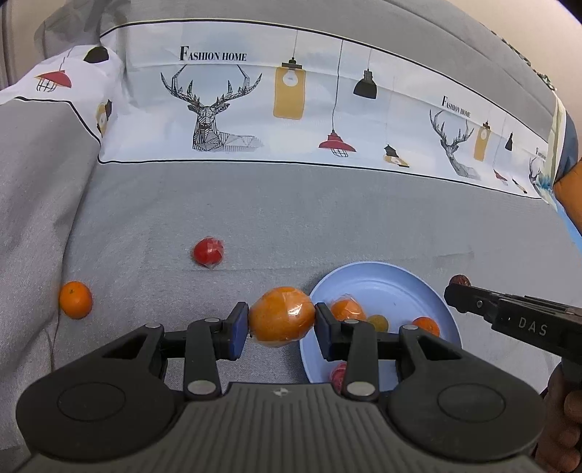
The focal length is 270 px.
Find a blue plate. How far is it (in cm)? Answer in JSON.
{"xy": [393, 282], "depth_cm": 31.6}
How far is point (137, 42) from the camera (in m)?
0.343
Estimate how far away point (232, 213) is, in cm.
35.3
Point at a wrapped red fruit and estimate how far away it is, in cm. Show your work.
Pixel: (208, 251)
Edges: (194, 246), (223, 258)
Apparent size = sqrt((223 - 194)^2 + (258 - 246)^2) = 31 px
Real size ≈ 3.4 cm
Distance from the camera = focal length * real size / apparent size = 270 * 3.4 / 31 = 29.6 cm
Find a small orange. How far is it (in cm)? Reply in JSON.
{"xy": [75, 300], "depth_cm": 20.5}
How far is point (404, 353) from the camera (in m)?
0.080
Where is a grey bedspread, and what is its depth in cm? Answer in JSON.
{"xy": [291, 218], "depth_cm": 36.9}
